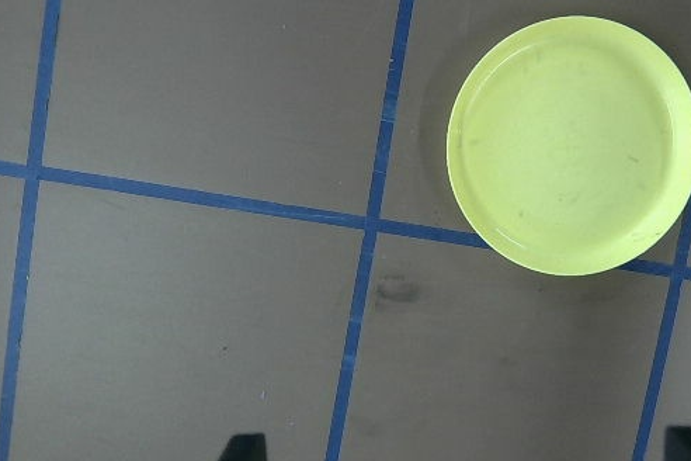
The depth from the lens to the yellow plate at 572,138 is 476mm.
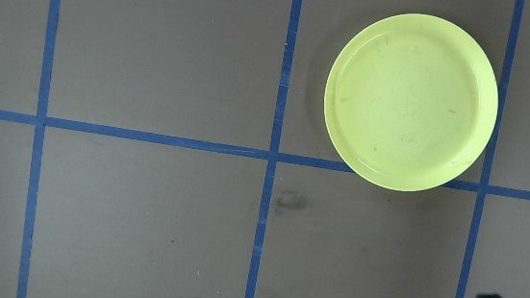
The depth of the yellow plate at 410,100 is 477mm.
